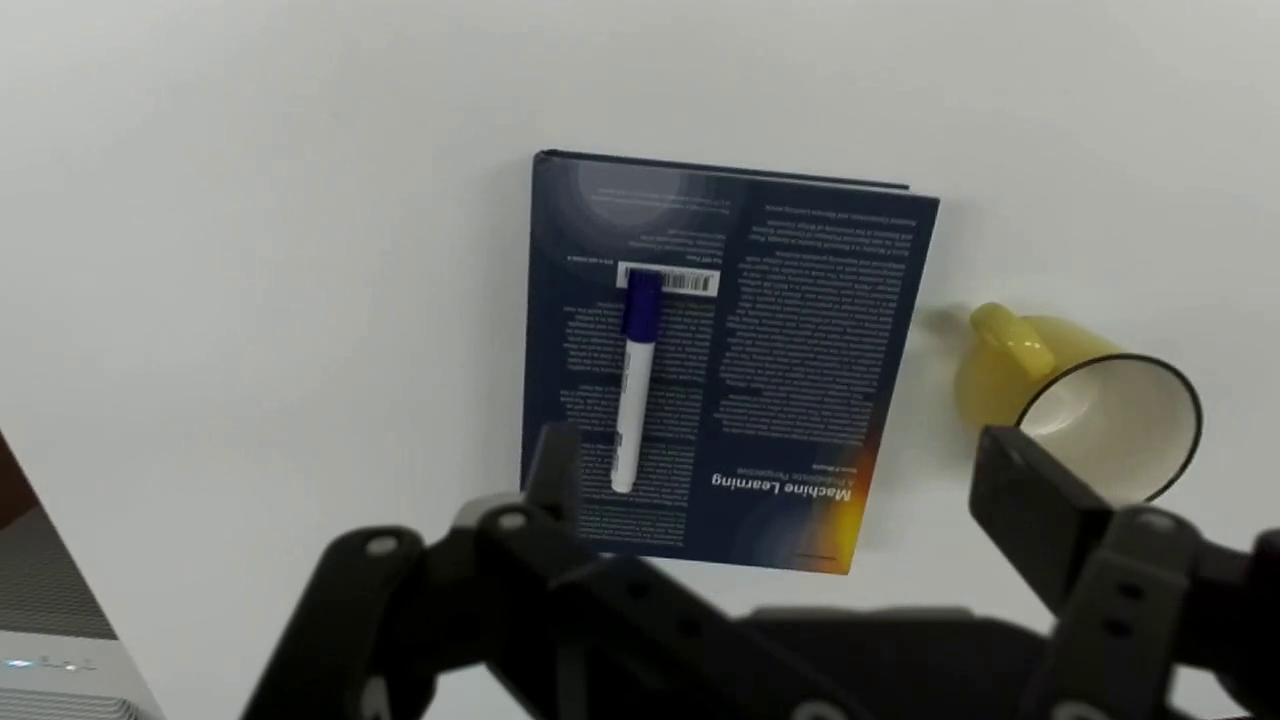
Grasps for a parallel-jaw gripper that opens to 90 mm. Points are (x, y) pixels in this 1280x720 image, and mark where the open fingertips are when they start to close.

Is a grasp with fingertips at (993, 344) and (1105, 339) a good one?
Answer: No

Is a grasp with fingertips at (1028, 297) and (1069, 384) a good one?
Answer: Yes

